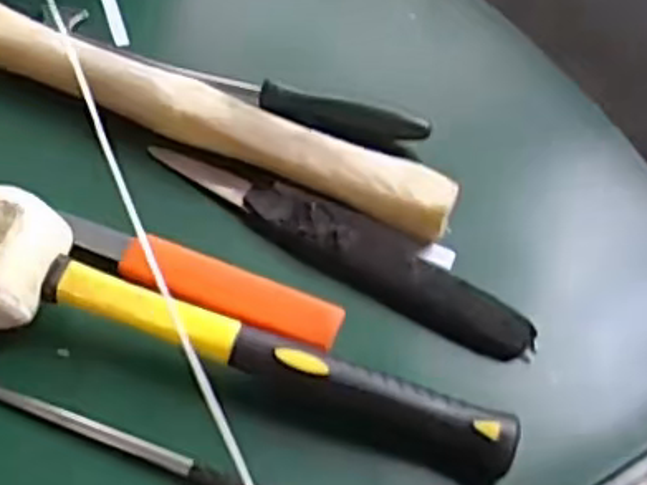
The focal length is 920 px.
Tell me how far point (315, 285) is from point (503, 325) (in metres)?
0.104

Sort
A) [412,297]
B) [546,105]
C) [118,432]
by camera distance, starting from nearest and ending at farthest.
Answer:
[118,432]
[412,297]
[546,105]

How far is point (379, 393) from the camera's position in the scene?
0.440 m

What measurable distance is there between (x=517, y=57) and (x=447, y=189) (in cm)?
16.0

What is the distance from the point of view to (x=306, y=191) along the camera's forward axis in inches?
20.55

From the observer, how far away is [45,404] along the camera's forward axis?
17.38 inches

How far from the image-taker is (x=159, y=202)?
52.9 centimetres

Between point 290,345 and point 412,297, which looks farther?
point 412,297

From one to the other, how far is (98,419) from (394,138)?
0.239m

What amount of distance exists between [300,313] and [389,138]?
139 mm

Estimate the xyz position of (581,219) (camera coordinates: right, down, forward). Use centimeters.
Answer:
(16.1, -1.5, 58.7)

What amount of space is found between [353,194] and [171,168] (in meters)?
0.110

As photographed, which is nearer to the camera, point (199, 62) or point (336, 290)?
point (336, 290)

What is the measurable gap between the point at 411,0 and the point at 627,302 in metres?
0.254

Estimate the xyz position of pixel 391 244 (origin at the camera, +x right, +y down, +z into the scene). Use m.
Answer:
(0.036, 0.001, 0.503)

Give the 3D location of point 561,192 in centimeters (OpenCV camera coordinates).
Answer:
(15.1, -3.2, 59.6)

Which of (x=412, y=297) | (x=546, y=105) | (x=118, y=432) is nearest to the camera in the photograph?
(x=118, y=432)

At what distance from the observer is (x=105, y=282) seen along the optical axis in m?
0.452

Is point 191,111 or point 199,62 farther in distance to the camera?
point 199,62

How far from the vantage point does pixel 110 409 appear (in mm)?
444

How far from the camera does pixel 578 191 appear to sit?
59.0 cm

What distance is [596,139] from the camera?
23.11 inches

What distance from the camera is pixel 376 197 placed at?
0.503 m
